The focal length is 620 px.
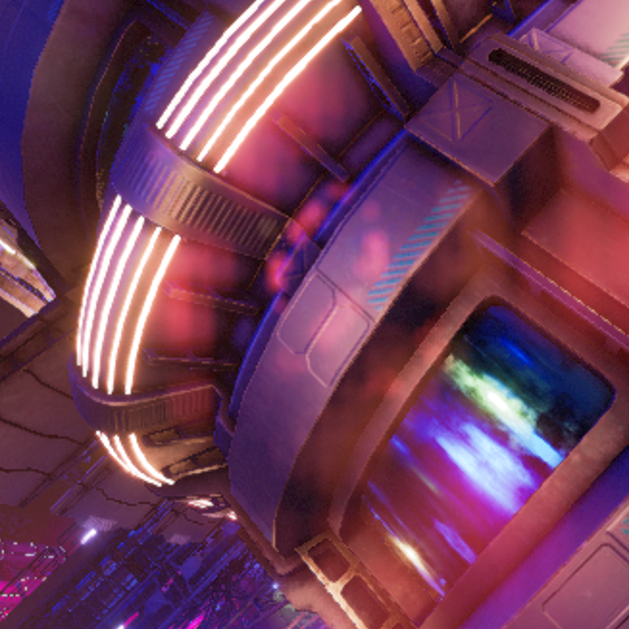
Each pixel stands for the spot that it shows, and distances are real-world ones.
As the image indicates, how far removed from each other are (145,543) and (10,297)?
14034 millimetres

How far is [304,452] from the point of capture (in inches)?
184

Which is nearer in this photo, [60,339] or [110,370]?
[110,370]

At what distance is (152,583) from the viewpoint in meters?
31.6

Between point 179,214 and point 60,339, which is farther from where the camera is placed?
point 60,339

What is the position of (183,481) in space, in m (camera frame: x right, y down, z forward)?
(-1.56, 1.96, 7.56)

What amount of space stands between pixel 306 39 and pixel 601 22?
2167 millimetres

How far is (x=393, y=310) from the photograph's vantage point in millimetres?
4057

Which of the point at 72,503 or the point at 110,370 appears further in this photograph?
the point at 72,503

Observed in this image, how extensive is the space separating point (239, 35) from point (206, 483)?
202 inches

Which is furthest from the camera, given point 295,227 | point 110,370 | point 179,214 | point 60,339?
point 60,339

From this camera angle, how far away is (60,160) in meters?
7.00

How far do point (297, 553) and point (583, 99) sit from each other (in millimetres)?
4885

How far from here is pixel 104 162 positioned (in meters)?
6.95

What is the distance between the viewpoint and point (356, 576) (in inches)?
246

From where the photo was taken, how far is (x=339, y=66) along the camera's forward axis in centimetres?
459

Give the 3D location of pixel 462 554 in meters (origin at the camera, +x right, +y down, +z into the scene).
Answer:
(1.12, 1.79, 4.81)

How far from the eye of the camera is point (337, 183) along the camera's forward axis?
16.3 feet

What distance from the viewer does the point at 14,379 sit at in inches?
409

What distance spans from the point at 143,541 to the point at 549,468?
30822 mm

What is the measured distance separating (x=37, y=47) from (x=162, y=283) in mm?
3232

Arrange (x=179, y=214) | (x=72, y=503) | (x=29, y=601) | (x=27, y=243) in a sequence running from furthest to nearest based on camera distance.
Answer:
(x=29, y=601)
(x=72, y=503)
(x=27, y=243)
(x=179, y=214)

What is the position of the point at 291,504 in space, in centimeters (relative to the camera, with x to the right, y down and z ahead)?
(-19, 155, 525)
